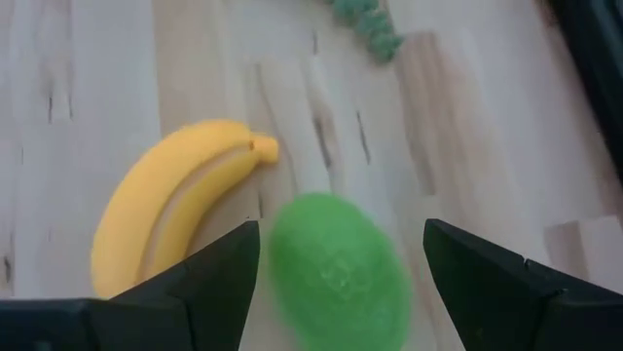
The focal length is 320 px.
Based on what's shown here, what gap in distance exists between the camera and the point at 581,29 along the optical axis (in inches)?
6.76

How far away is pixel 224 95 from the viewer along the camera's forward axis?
16.5 centimetres

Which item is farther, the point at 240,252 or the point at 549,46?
the point at 549,46

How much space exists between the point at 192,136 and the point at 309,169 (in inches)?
2.23

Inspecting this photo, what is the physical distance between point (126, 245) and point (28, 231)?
70 millimetres

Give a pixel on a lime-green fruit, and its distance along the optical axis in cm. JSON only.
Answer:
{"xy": [336, 268], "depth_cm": 12.5}

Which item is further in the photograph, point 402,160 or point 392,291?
point 402,160

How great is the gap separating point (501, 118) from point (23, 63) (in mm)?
255

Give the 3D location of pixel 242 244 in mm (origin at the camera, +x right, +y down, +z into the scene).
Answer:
(-19, 18, 86)

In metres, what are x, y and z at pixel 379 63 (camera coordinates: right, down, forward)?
(0.036, -0.062, 0.172)

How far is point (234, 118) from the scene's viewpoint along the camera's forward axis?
0.16m

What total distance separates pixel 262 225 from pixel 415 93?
0.11m

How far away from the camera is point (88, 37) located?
0.17 meters

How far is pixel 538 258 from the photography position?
0.15 metres

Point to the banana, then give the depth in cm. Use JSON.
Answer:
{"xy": [175, 219], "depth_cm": 12.3}

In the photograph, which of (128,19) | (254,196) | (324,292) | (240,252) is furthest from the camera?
(128,19)

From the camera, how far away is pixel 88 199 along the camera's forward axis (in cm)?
15.1

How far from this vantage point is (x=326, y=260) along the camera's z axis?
0.412 feet

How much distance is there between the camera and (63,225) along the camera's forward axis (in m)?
0.15
